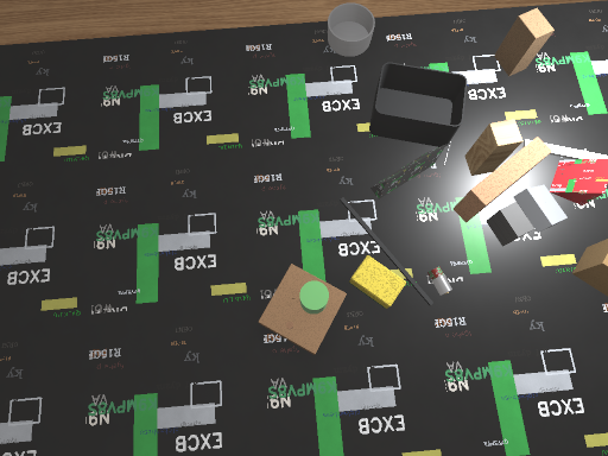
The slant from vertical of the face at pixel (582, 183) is 45 deg.
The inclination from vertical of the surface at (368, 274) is 90 deg.
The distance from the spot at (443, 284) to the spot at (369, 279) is 142mm.
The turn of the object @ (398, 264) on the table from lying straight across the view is 52 deg.
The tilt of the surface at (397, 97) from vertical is 90 deg.
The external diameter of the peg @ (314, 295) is 48mm.
